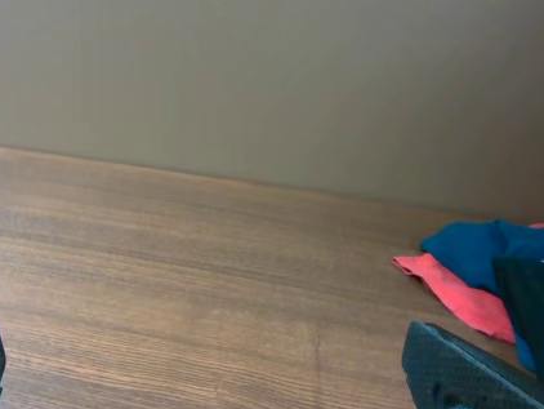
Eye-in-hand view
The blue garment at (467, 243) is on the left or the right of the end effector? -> Confirmed: right.
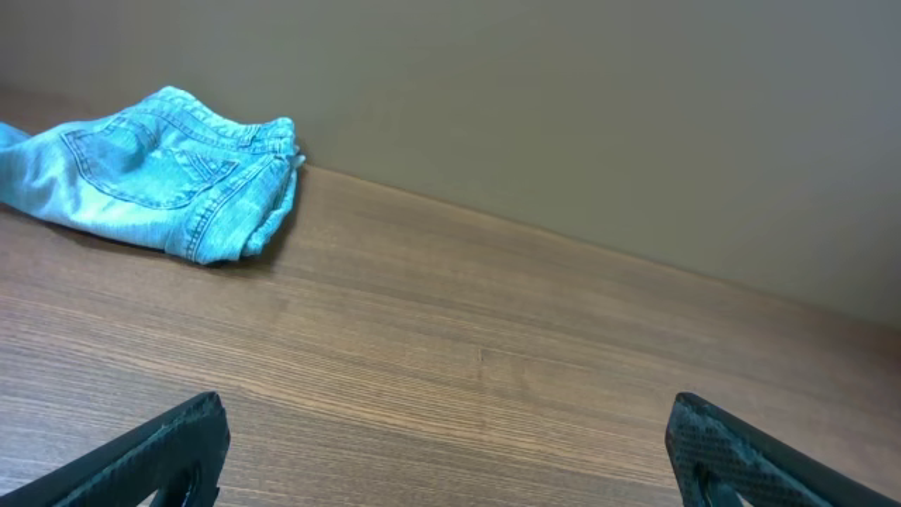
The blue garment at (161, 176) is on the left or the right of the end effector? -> Confirmed: left.
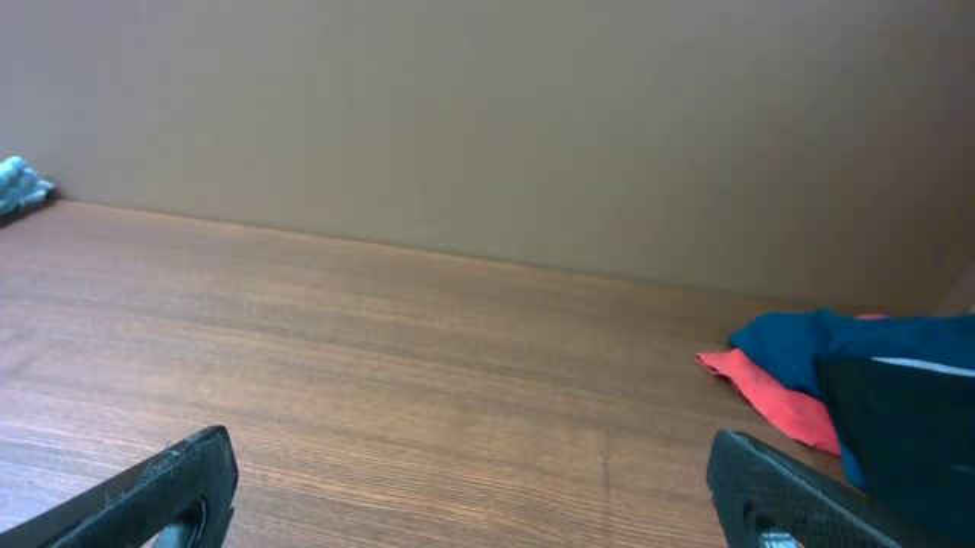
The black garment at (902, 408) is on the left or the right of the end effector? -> Confirmed: right.
